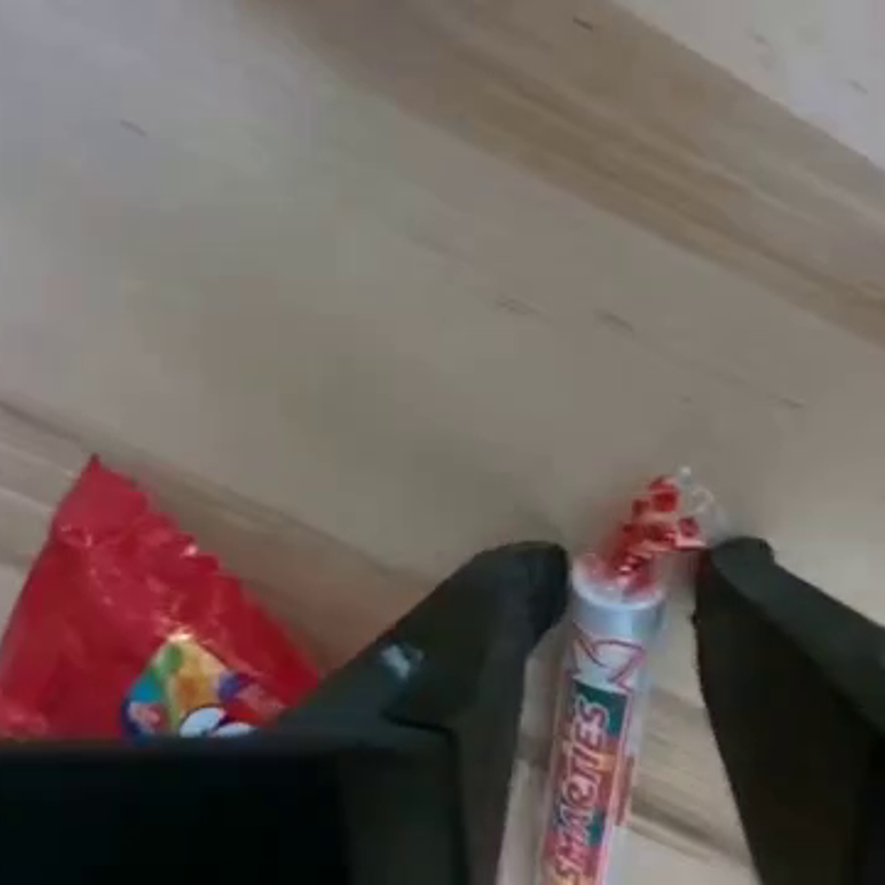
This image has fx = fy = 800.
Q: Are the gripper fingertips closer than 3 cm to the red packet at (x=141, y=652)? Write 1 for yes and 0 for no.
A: 0
